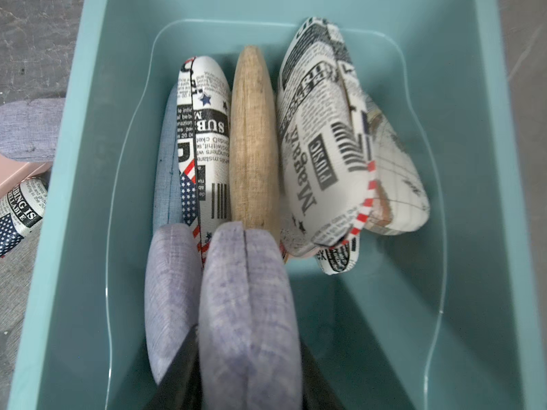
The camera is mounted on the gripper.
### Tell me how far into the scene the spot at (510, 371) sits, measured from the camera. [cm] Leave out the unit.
11.7

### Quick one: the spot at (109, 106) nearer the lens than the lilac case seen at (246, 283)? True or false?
false

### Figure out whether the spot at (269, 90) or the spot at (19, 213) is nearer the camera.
spot at (269, 90)

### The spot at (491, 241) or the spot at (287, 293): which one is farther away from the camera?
spot at (491, 241)

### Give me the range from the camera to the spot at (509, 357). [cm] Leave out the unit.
11.8

